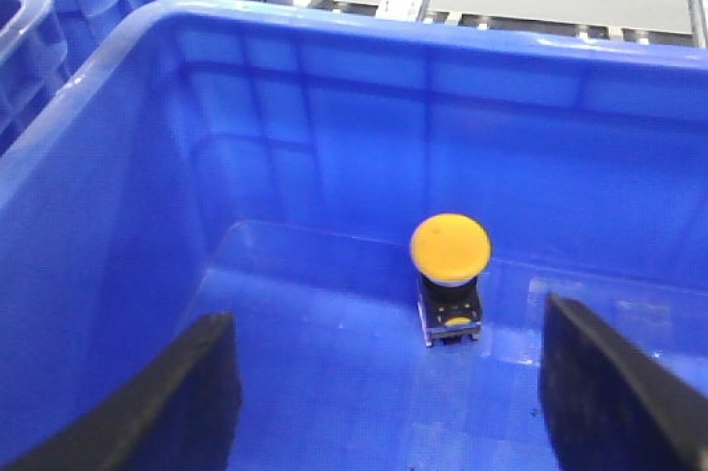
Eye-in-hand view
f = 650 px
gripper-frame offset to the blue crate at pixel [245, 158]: 76 mm left, 47 mm down and 247 mm forward
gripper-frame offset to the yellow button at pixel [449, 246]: 32 mm right, 66 mm down and 172 mm forward
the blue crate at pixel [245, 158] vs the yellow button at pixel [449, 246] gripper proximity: the yellow button
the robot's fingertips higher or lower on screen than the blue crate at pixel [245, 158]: lower
